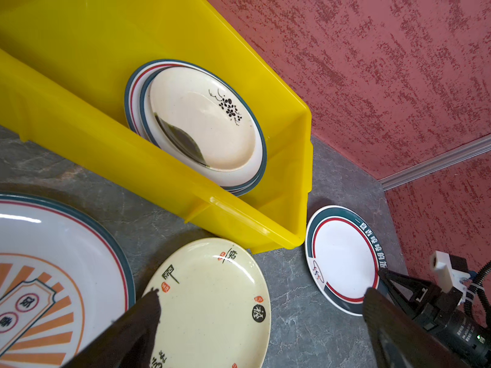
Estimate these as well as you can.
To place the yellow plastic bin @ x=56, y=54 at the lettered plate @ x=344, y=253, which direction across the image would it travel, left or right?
right
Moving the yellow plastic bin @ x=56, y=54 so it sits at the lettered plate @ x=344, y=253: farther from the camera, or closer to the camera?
farther
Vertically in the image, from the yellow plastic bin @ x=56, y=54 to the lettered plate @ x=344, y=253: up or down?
down
